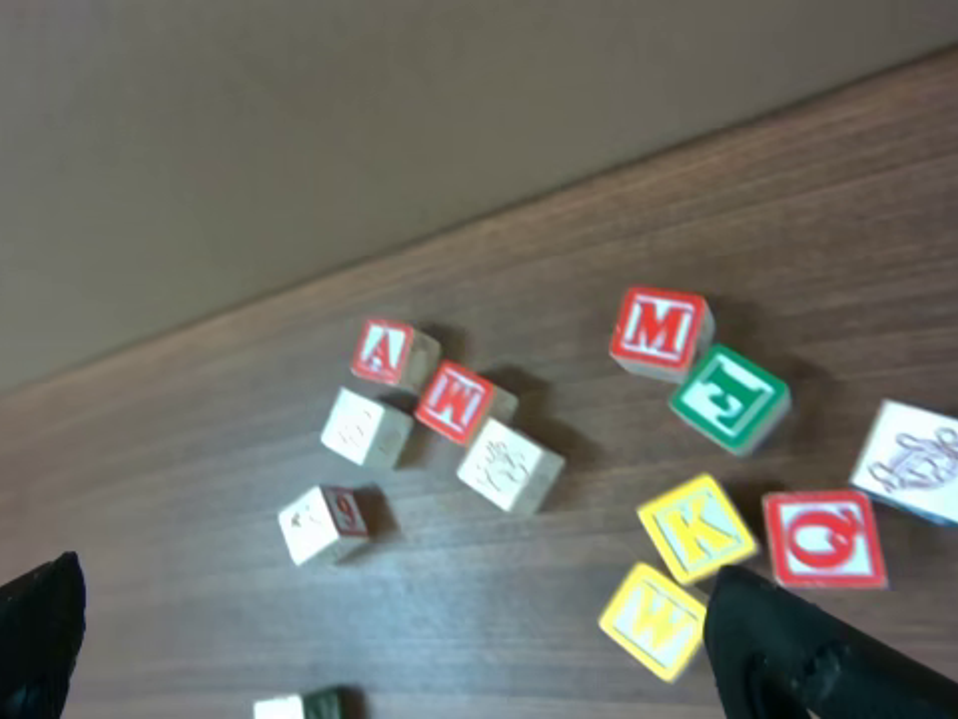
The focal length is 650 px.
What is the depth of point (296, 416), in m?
0.381
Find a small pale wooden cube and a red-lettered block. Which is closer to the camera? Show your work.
Small pale wooden cube: at (509, 468), depth ≈ 27.3 cm
Red-lettered block: at (821, 522), depth ≈ 21.1 cm
Depths: 21.1 < 27.3
Closer: red-lettered block
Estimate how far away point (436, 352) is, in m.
0.334
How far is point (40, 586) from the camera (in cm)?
8.4
